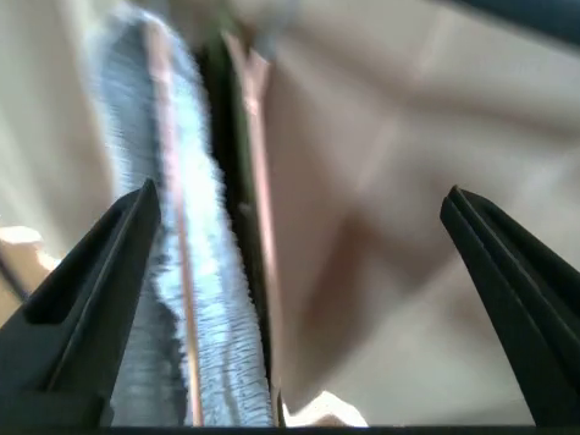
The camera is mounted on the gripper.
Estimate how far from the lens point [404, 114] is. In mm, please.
376 mm
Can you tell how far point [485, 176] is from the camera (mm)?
414 mm
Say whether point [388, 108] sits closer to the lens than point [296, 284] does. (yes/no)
yes
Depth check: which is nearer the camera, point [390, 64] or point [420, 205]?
point [390, 64]
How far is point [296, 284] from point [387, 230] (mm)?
207 mm
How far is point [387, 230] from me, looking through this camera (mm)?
509 mm
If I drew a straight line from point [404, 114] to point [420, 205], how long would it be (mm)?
126 mm
